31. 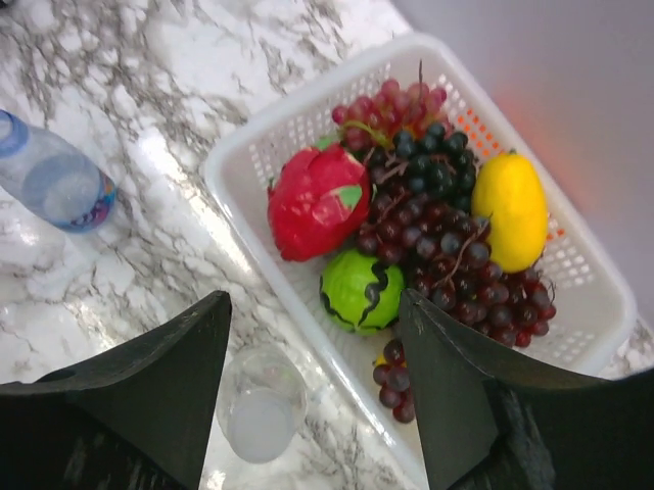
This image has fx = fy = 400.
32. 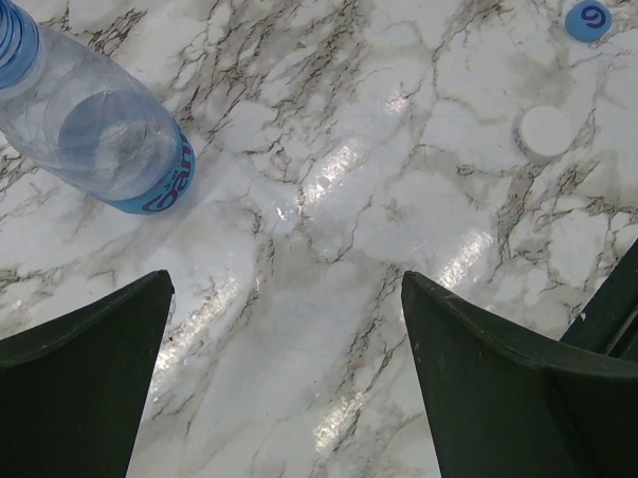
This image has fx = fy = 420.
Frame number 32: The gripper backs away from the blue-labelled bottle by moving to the right.
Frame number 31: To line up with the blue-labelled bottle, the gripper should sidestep left.
